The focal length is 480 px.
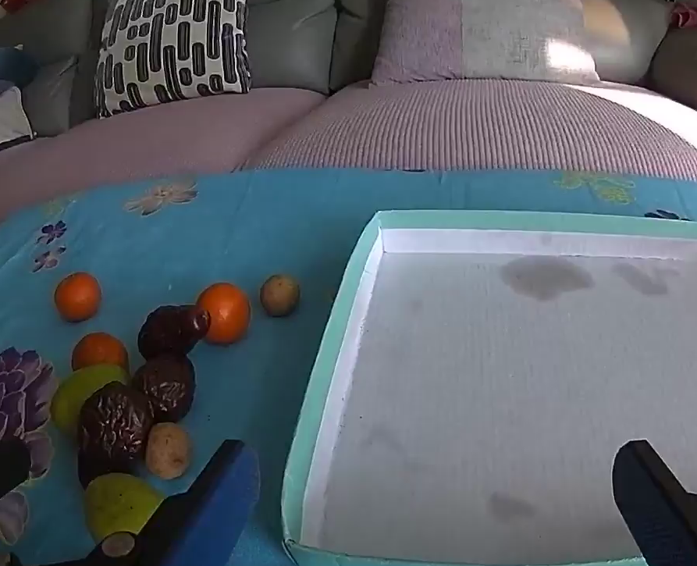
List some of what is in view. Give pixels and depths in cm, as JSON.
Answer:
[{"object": "teal-walled tray", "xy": [326, 395], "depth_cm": 20.4}]

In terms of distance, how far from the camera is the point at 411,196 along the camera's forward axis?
0.41m

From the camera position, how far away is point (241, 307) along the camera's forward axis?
280mm

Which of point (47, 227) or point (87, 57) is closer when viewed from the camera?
point (47, 227)

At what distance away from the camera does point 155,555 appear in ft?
0.22

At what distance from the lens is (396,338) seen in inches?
10.28

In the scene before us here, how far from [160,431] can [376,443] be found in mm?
101

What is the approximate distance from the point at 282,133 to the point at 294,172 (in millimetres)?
214

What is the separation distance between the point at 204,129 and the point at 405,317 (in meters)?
0.60

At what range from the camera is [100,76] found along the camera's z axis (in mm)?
919

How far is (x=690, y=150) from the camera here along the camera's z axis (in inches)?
18.48

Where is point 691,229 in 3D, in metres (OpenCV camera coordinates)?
(0.240, -0.042, 0.274)

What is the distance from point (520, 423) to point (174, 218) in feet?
1.20

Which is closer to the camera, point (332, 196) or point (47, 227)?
point (332, 196)

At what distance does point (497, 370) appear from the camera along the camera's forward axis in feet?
0.75

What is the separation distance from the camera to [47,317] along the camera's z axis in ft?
1.10

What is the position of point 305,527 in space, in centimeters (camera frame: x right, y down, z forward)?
(-1.9, 9.2, 16.6)

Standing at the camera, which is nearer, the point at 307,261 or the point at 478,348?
the point at 478,348
